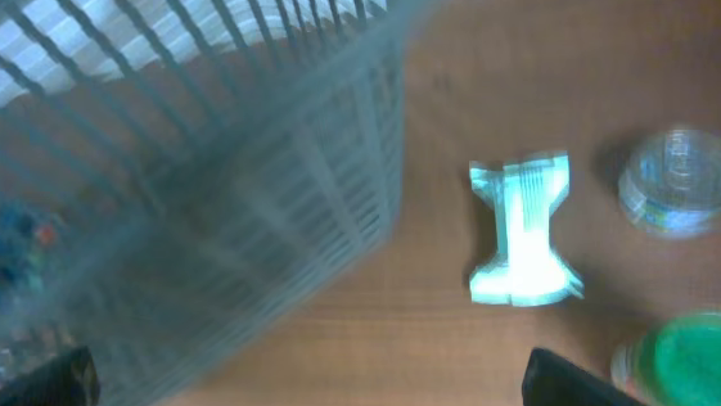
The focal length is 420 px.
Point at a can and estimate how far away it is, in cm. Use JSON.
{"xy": [672, 185], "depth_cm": 32.9}
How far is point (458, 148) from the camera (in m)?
0.433
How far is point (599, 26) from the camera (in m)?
0.442
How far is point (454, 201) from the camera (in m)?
0.410
